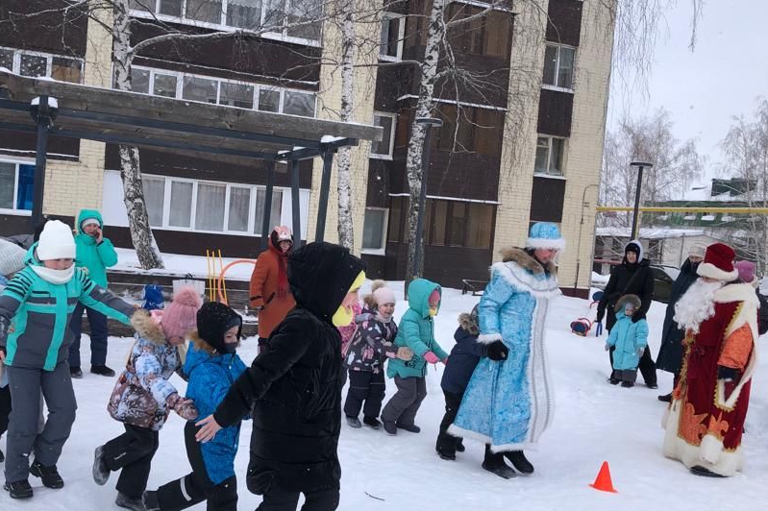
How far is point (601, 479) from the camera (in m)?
5.92
